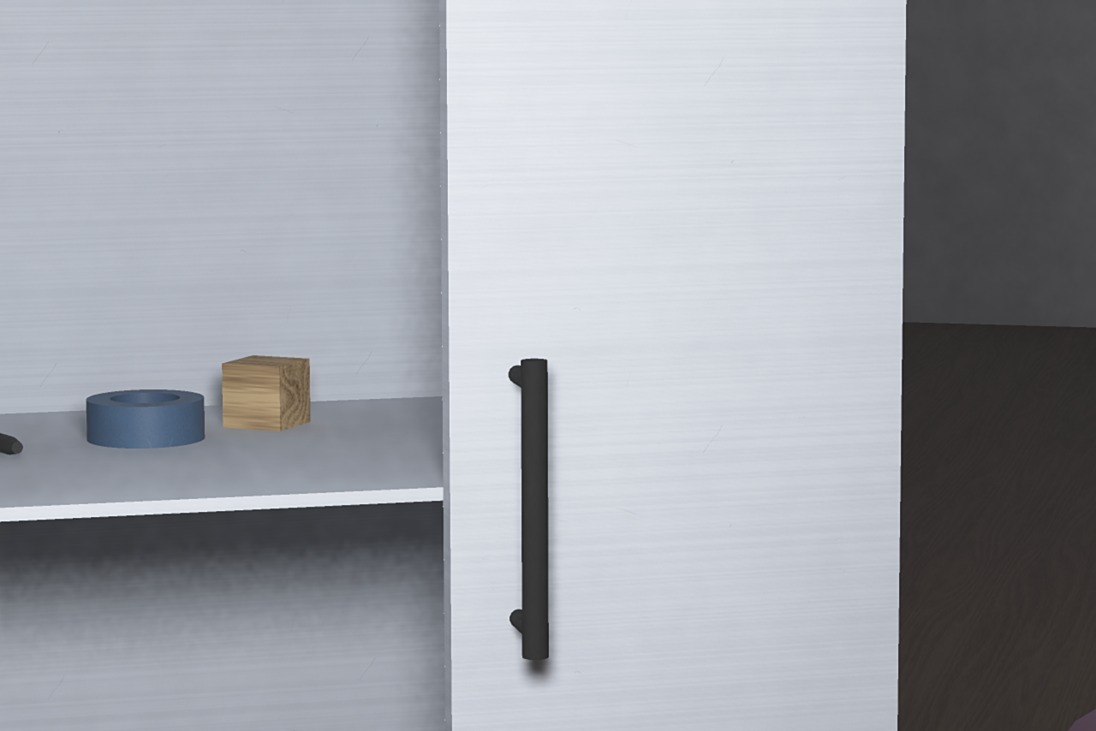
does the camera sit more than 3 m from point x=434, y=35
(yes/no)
No.
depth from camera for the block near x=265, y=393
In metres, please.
1.51
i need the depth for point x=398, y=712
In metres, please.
1.64
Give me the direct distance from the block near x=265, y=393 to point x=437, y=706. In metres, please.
0.22
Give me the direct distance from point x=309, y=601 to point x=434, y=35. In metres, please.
0.29
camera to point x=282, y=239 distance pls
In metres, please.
1.59
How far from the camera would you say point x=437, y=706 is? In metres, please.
1.64
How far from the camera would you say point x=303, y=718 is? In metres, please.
1.62
